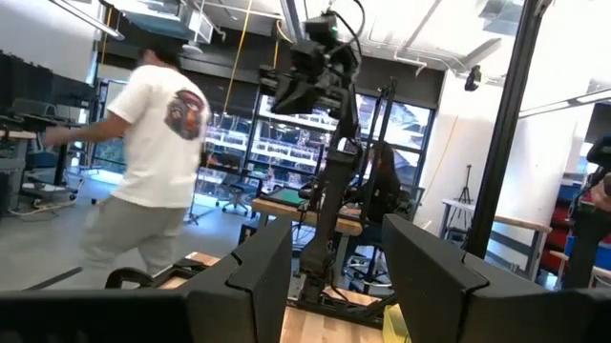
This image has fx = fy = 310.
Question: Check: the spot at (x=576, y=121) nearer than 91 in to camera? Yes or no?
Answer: no

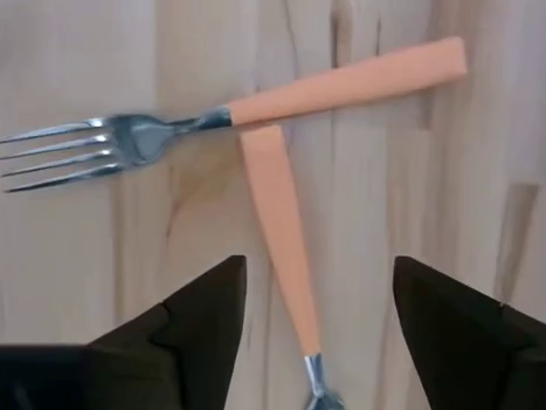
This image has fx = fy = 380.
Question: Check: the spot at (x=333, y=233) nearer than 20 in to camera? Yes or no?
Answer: yes

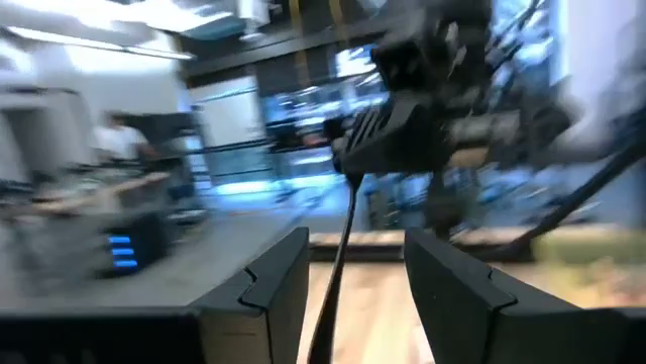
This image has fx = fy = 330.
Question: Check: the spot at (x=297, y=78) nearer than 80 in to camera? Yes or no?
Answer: no

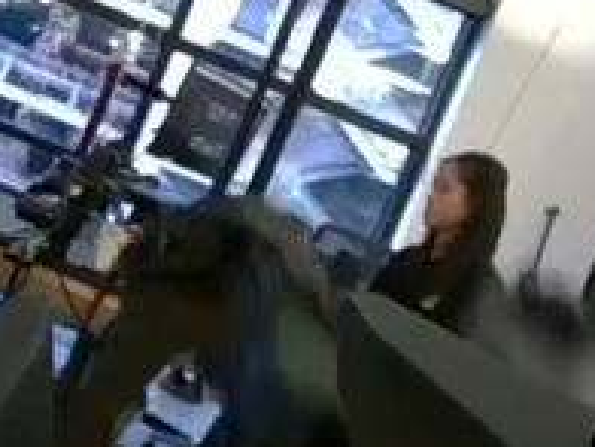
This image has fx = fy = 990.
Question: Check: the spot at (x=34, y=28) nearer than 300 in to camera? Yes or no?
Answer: yes

